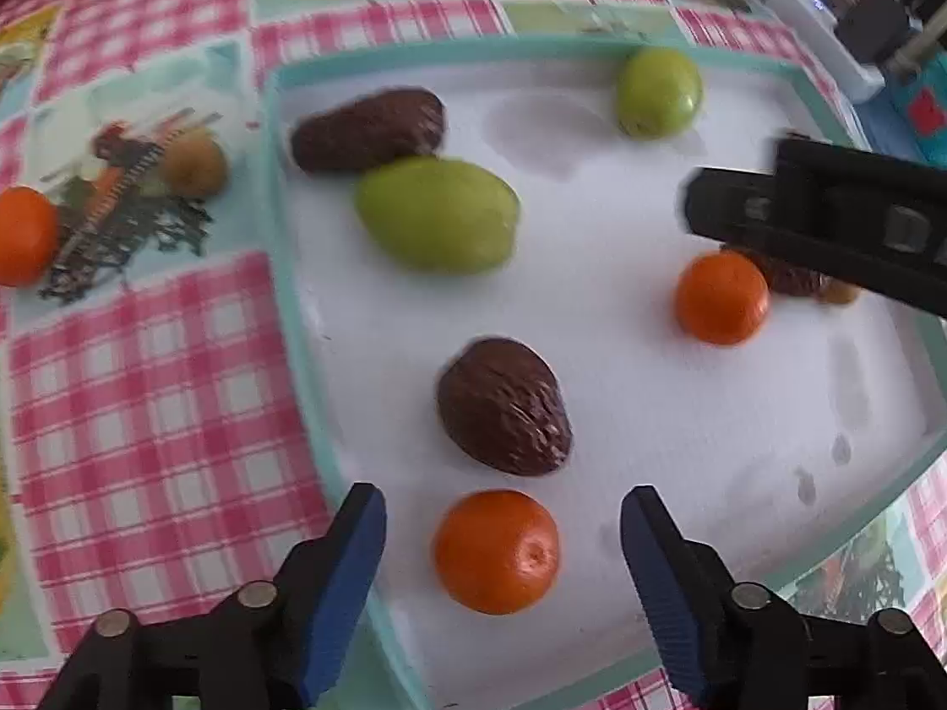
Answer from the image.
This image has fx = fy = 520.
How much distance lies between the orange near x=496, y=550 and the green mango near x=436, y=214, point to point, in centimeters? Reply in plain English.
Just about 9.6 centimetres.
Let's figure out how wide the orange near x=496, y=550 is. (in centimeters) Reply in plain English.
3.5 centimetres wide.
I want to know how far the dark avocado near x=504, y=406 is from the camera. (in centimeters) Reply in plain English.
Roughly 14.2 centimetres from the viewpoint.
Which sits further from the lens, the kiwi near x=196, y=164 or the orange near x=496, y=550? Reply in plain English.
I think the kiwi.
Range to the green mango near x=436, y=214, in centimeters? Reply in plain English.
It's about 14.9 centimetres away.
